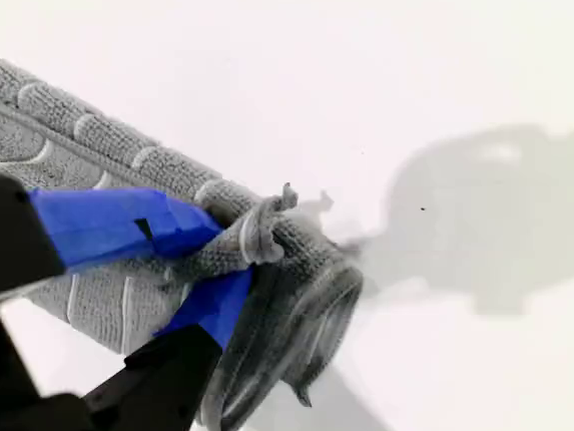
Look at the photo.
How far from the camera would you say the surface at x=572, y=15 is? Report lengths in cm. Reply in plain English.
In camera coordinates, the surface at x=572, y=15 has a depth of 11.6 centimeters.
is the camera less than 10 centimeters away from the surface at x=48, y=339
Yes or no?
No.
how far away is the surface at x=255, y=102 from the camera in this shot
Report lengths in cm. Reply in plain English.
The surface at x=255, y=102 is at a depth of 15.4 centimeters.
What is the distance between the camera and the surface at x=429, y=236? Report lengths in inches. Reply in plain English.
Along the camera's viewing axis, the surface at x=429, y=236 is 6.0 inches out.
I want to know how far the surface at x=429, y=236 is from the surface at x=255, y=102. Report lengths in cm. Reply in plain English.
The surface at x=429, y=236 and the surface at x=255, y=102 sit about 7.4 centimeters from each other.
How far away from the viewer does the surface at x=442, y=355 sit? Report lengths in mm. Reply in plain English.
Along the camera's viewing axis, the surface at x=442, y=355 is 169 millimeters out.
